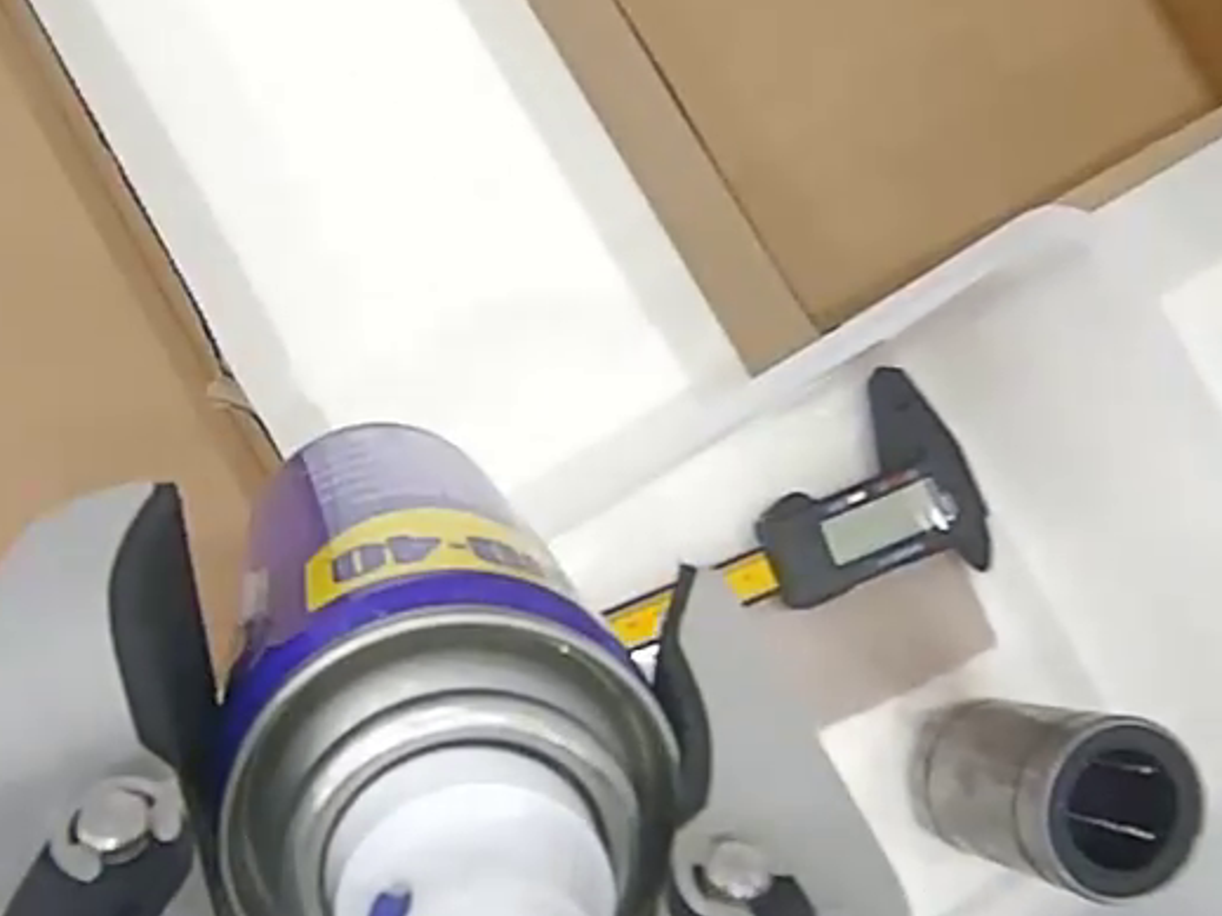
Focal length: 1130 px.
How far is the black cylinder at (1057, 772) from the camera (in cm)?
31.2
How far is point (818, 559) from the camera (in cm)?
35.3
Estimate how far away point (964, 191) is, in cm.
38.0
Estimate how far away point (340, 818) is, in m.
0.104
